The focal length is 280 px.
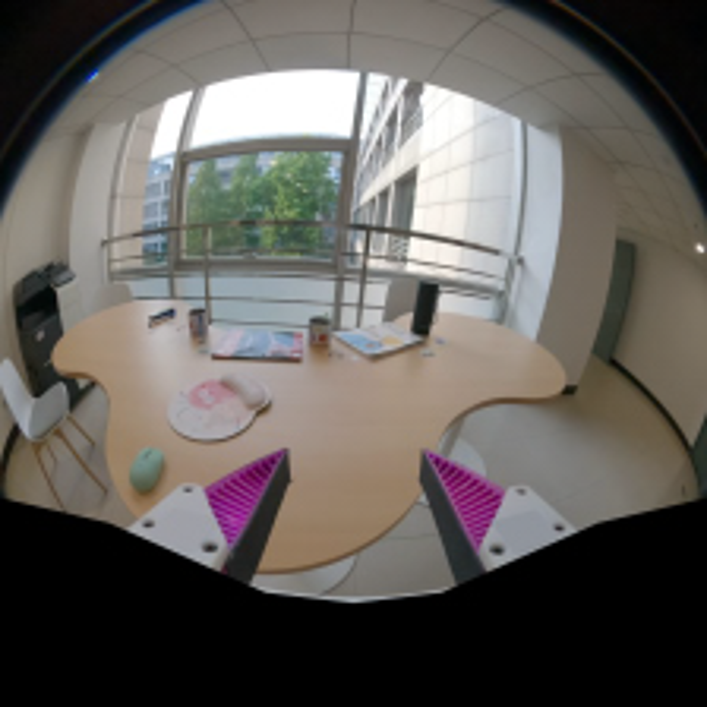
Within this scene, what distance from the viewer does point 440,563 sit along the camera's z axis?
0.91 meters

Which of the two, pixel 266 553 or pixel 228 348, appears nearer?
pixel 266 553

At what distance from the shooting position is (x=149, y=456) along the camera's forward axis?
361mm

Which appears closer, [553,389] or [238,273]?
[553,389]

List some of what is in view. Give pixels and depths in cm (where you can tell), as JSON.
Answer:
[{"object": "small pale green mouse", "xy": [146, 471], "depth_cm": 32.8}, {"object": "curved wooden table", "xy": [348, 427], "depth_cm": 55.9}, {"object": "dark speaker", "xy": [424, 310], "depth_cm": 103.9}, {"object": "chair", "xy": [29, 405]}, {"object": "round pinkish mouse mat", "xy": [216, 405], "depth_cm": 55.5}, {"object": "small cup", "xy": [197, 320], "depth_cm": 83.9}]

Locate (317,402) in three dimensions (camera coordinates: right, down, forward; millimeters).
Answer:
(-84, 114, 624)

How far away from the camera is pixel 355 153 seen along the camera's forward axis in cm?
173.6

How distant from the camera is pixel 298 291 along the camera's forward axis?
221.2 centimetres

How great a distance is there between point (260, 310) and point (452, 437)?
1.79 meters

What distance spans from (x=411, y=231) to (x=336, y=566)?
86.88 inches

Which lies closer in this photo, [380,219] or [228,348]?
[228,348]

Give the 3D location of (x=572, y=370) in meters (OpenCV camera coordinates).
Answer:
(2.145, 0.180, 2.059)

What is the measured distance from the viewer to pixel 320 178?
73.91 inches

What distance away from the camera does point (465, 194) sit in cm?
289.3

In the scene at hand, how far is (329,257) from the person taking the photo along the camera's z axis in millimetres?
2146

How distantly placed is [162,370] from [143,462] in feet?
1.26

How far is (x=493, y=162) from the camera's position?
7.148 ft

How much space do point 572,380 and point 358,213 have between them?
2599 millimetres
